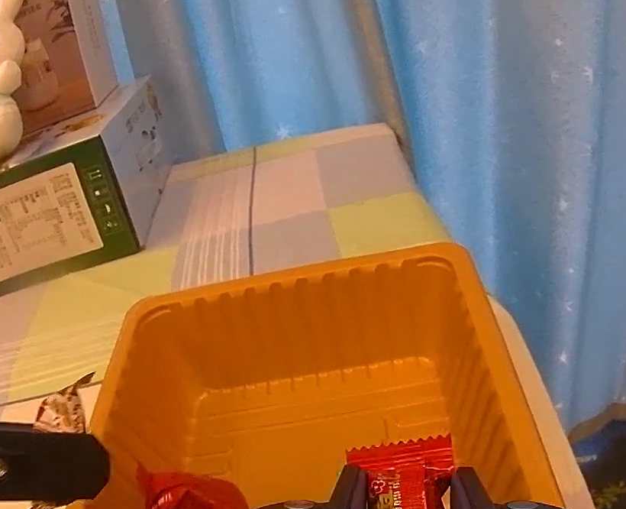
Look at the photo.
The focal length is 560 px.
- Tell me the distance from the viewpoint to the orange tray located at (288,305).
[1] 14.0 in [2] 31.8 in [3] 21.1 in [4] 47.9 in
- [1]
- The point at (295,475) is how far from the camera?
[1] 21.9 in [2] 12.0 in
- [2]
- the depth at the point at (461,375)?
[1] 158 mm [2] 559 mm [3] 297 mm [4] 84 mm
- [3]
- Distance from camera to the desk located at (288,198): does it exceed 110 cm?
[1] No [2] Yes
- [1]
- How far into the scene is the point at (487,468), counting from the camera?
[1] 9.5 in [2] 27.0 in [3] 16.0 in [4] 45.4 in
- [1]
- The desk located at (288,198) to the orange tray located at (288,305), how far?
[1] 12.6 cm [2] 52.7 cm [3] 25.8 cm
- [3]
